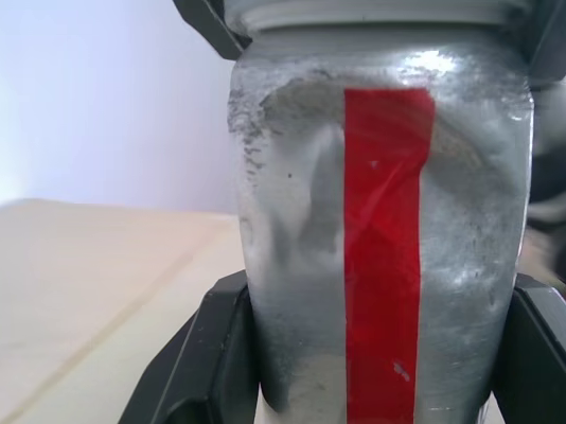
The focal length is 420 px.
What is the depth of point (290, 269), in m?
0.066
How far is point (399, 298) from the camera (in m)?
0.064
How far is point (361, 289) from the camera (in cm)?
6.4
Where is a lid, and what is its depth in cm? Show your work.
Pixel: (247, 16)
Endpoints: (226, 18), (510, 18)
Size in the image = 510 - 226 = 284 px
Physical size ~ 4.1 cm
Distance = focal length * physical size / size in the image = 420 * 4.1 / 284 = 6.1 cm
